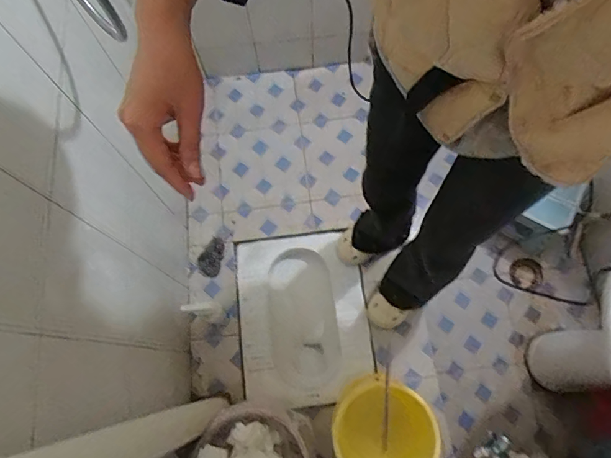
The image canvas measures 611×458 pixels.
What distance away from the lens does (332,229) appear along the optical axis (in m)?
1.354

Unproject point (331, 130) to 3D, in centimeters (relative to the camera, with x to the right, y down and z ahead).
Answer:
(8.8, -33.0, 143.5)

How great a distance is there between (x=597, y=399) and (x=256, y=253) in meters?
1.095

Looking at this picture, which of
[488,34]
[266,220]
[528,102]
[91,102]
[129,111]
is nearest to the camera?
[488,34]

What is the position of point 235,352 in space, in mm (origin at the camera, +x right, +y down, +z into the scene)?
(-205, 360, 1254)

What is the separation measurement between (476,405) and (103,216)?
1179 mm

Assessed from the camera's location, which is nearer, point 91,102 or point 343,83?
point 91,102

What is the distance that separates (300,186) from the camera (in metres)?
1.416

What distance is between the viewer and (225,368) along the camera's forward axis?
1240mm

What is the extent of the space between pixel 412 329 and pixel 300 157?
2.145 ft

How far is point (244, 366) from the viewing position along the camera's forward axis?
4.062 feet

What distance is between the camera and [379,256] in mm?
1294

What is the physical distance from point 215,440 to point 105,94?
78.8 centimetres

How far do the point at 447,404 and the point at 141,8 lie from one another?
1.304 m

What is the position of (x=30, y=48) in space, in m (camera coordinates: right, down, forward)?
(-0.437, -0.286, 0.685)

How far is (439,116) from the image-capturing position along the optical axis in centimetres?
49.7

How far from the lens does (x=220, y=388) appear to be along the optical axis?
48.27 inches

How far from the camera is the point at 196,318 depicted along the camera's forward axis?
1258 millimetres

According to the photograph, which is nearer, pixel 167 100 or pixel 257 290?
pixel 167 100

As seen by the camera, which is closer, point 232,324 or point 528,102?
point 528,102

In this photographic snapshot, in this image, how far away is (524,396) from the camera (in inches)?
51.25

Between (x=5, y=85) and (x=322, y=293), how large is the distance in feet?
3.260

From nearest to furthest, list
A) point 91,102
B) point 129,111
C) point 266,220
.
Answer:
1. point 129,111
2. point 91,102
3. point 266,220
